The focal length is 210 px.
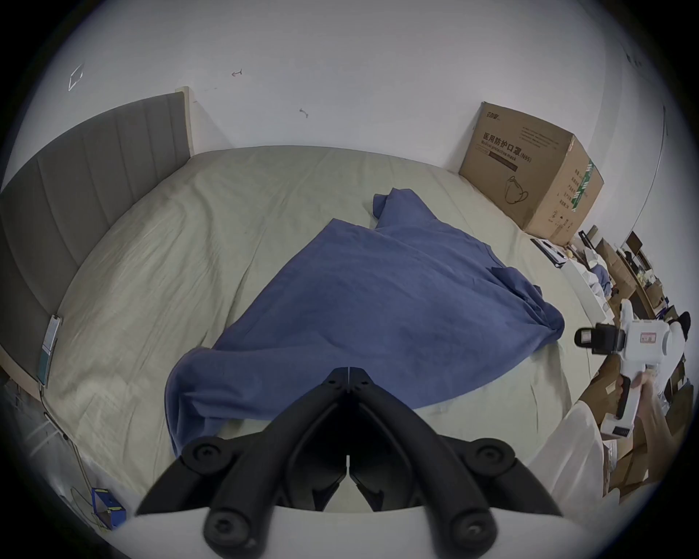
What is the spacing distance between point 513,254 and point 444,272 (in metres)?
0.336

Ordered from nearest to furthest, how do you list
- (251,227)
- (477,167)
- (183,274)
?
(183,274)
(251,227)
(477,167)

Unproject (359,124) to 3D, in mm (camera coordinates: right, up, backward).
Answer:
(47, 756, -820)

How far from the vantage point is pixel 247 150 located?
29.12 inches

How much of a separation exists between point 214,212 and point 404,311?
17.09 inches

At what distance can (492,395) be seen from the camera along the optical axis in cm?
21.2

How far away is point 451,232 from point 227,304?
470 millimetres

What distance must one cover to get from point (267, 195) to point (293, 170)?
20.0 cm

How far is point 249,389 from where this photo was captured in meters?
0.170

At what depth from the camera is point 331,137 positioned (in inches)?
33.49

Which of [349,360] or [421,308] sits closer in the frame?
[349,360]

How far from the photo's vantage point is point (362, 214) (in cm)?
44.5

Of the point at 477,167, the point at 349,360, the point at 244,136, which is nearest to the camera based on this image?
the point at 349,360

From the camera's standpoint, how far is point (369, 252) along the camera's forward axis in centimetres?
35.1

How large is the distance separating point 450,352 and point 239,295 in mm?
298

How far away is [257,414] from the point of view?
0.530ft

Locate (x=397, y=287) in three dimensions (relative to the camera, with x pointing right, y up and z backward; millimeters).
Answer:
(72, -10, -304)

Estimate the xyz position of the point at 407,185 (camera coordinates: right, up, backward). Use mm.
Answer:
(196, 326, -642)

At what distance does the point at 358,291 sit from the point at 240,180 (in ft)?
1.634

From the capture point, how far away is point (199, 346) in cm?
19.8

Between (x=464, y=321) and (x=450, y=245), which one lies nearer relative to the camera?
(x=464, y=321)

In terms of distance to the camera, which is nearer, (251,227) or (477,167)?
(251,227)

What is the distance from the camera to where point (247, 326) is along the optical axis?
0.228 m
